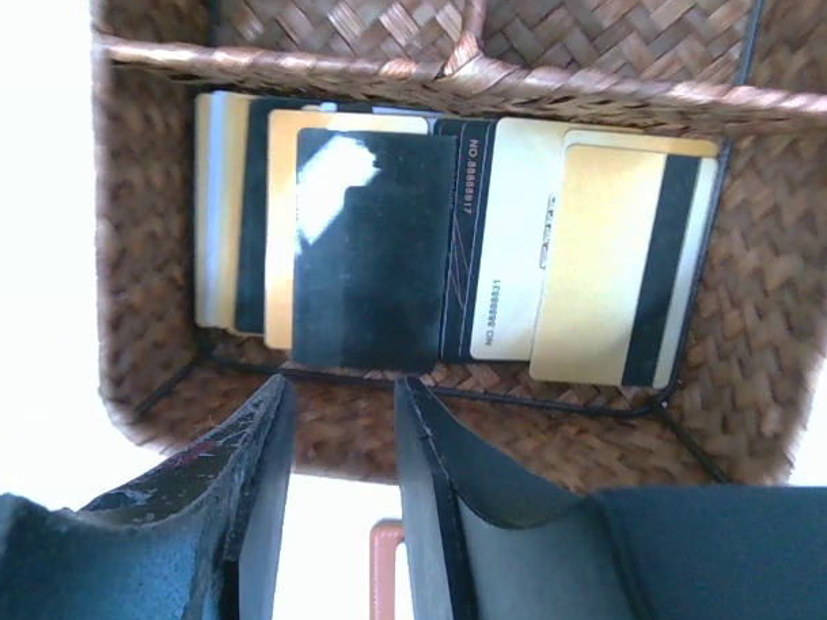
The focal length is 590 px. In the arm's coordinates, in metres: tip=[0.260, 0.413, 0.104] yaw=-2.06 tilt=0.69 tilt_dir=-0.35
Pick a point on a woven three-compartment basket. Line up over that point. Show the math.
Woven three-compartment basket: at (634, 50)
Where the gripper would land: (370, 327)
Offset right in the image ≈ 0.088 m
Offset up in the image ≈ 0.097 m
Image right, in the arm's axes = (cos(yaw), sin(yaw)) = (cos(-2.06), sin(-2.06)) = (-0.470, -0.883)
Image up, in the arm's axes = (-sin(yaw), cos(yaw)) = (0.883, -0.470)
Move = offset right × image right + offset up × image up = 0.088 × (-0.470, -0.883) + 0.097 × (0.883, -0.470) = (0.044, -0.123) m
Goal = tip + move = (0.260, 0.413) + (0.044, -0.123) = (0.304, 0.290) m
Length of the move = √(0.044² + (-0.123)²) = 0.131 m
Lined up already (within 0.02 m)? 0.131 ≥ 0.02, so no
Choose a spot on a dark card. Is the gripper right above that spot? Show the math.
Dark card: at (375, 179)
Where the gripper would land: (370, 327)
Offset right in the image ≈ 0.001 m
Offset up in the image ≈ 0.053 m
Image right, in the arm's axes = (cos(yaw), sin(yaw)) = (cos(-2.06), sin(-2.06)) = (-0.470, -0.883)
Image up, in the arm's axes = (-sin(yaw), cos(yaw)) = (0.883, -0.470)
Move = offset right × image right + offset up × image up = 0.001 × (-0.470, -0.883) + 0.053 × (0.883, -0.470) = (0.046, -0.026) m
Goal = tip + move = (0.260, 0.413) + (0.046, -0.026) = (0.306, 0.387) m
Length of the move = √(0.046² + (-0.026)²) = 0.053 m
Lined up (within 0.02 m)? 0.053 ≥ 0.02, so no
